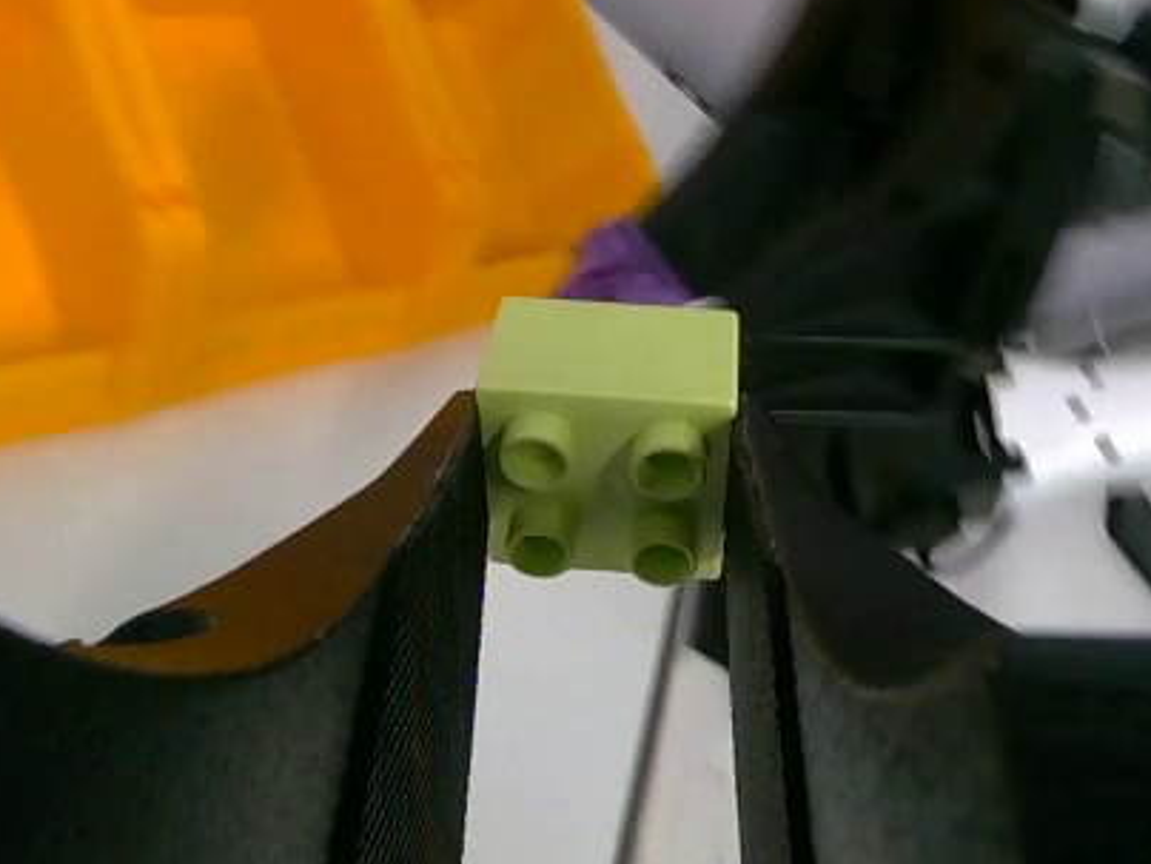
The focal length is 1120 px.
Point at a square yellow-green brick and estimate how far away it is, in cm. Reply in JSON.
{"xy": [608, 400], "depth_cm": 13.1}
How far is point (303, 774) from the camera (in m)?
0.062
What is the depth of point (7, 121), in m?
0.391
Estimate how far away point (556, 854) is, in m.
0.449
